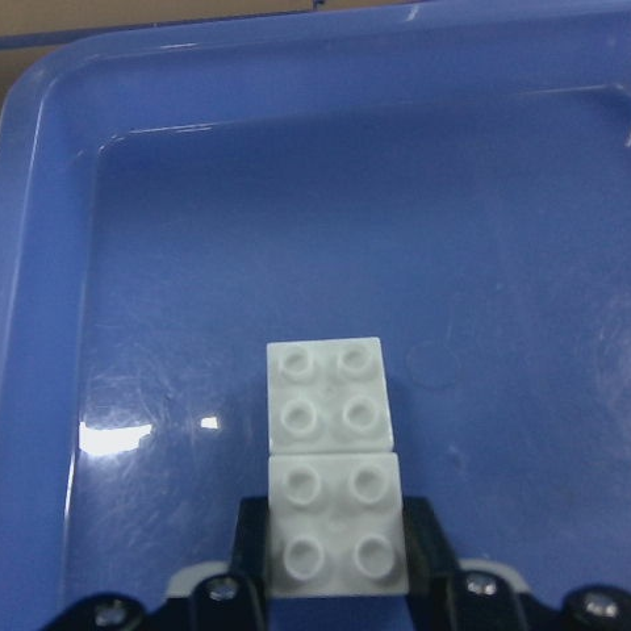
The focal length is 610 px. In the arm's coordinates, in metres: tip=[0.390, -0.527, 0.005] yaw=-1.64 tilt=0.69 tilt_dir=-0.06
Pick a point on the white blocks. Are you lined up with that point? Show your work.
White blocks: at (329, 462)
Spot straight below the gripper: (334, 535)
Error right in the picture ≈ -0.001 m
Error up in the picture ≈ 0.013 m
Picture right, in the arm's axes = (cos(yaw), sin(yaw)) = (cos(-1.64), sin(-1.64)) = (-0.069, -0.998)
Picture up, in the arm's axes = (-sin(yaw), cos(yaw)) = (0.998, -0.069)
Move = error right × picture right + error up × picture up = -0.001 × (-0.069, -0.998) + 0.013 × (0.998, -0.069) = (0.013, 0.000) m
New position = tip + move = (0.390, -0.527) + (0.013, 0.000) = (0.403, -0.527) m
Distance to move = √(0.013² + 0.000²) = 0.013 m
Lined up (within 0.02 m)? 0.013 < 0.02, so yes
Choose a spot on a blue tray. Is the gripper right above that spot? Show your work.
Blue tray: at (24, 329)
Spot straight below the gripper: (334, 535)
Error right in the picture ≈ -0.087 m
Error up in the picture ≈ 0.055 m
Picture right, in the arm's axes = (cos(yaw), sin(yaw)) = (cos(-1.64), sin(-1.64)) = (-0.069, -0.998)
Picture up, in the arm's axes = (-sin(yaw), cos(yaw)) = (0.998, -0.069)
Move = error right × picture right + error up × picture up = -0.087 × (-0.069, -0.998) + 0.055 × (0.998, -0.069) = (0.061, 0.083) m
New position = tip + move = (0.390, -0.527) + (0.061, 0.083) = (0.451, -0.444) m
Distance to move = √(0.061² + 0.083²) = 0.103 m
Lined up (within 0.02 m)? 0.103 ≥ 0.02, so no
